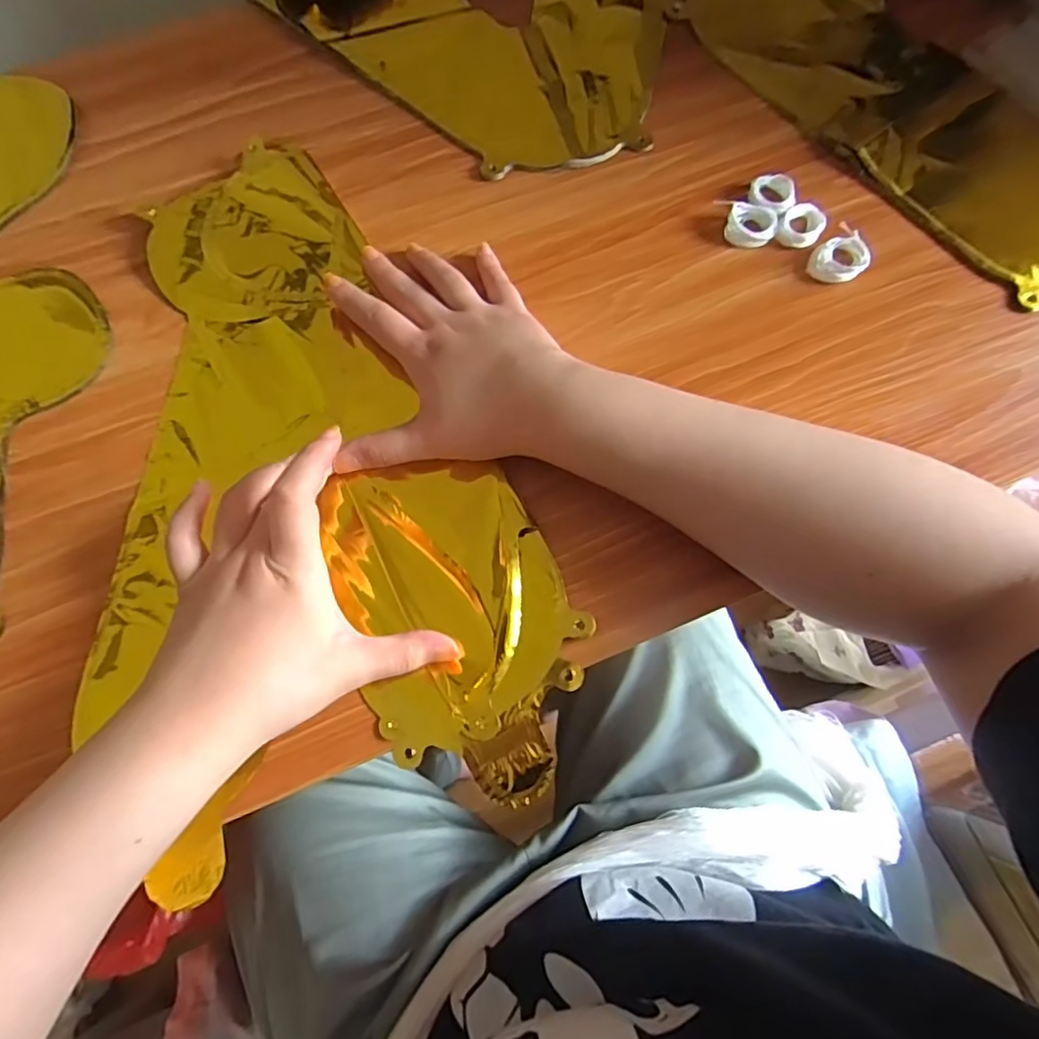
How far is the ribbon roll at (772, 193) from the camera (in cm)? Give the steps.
Edges: (748, 193), (796, 193)
Physical size ~ 3.2 cm
Size in pixels = 796 - 748 = 48 px
Focal length ~ 610 px
Depth = focal length * physical size / size in pixels = 610 * 3.2 / 48 = 40.7 cm
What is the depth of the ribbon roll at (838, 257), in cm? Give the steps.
Edges: (808, 258), (871, 257)
Physical size ~ 4.0 cm
Size in pixels = sqrt((871 - 808)**2 + (258 - 257)**2) = 63 px
Depth = focal length * physical size / size in pixels = 610 * 4.0 / 63 = 38.7 cm
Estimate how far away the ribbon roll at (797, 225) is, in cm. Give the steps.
Edges: (777, 226), (826, 226)
Physical size ~ 3.2 cm
Size in pixels = 826 - 777 = 49 px
Depth = focal length * physical size / size in pixels = 610 * 3.2 / 49 = 39.8 cm
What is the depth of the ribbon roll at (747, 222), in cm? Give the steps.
Edges: (724, 225), (777, 225)
Physical size ~ 3.4 cm
Size in pixels = 777 - 724 = 53 px
Depth = focal length * physical size / size in pixels = 610 * 3.4 / 53 = 39.1 cm
